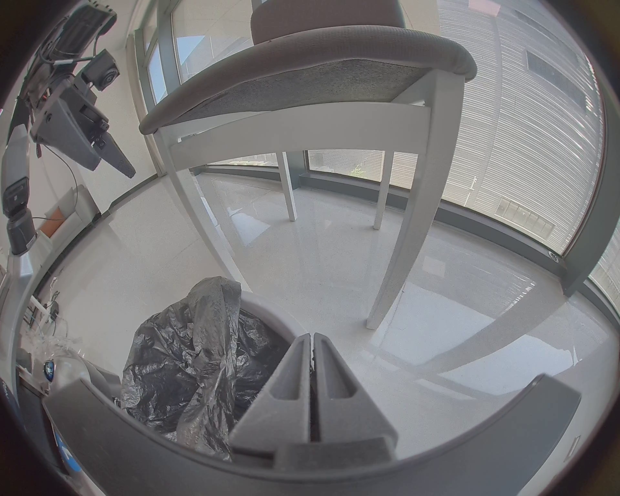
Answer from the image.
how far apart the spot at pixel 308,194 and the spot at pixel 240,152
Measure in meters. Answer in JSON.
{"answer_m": 0.709}
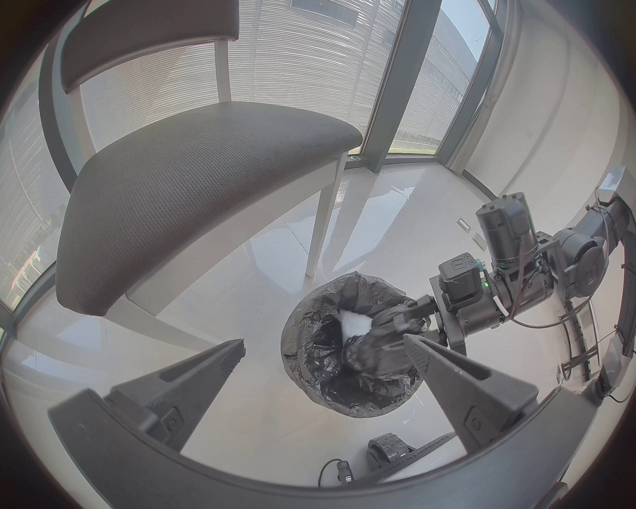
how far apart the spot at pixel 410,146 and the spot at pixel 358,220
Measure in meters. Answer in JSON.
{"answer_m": 1.254}
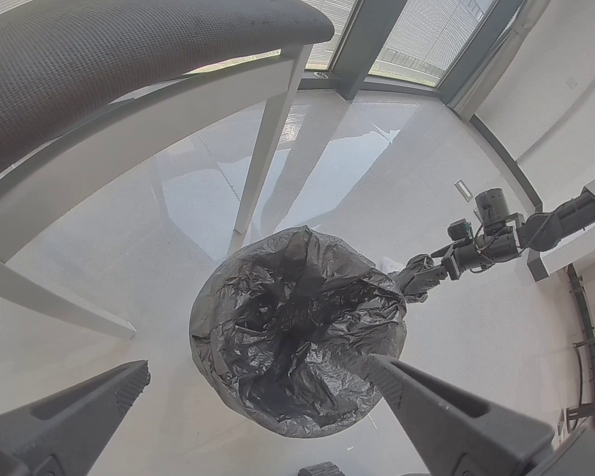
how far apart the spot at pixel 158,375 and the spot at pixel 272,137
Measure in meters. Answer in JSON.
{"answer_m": 0.449}
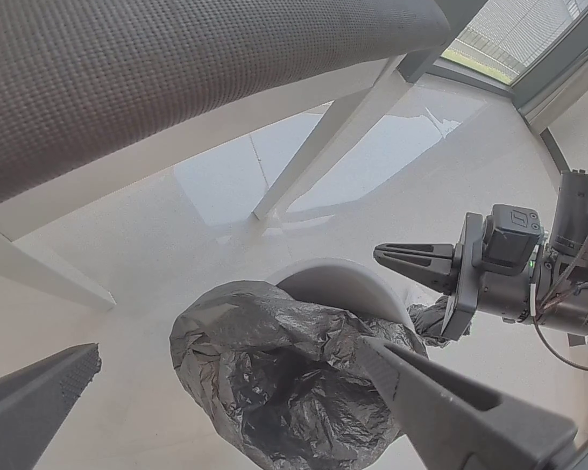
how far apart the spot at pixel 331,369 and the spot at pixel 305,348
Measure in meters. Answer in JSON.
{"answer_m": 0.094}
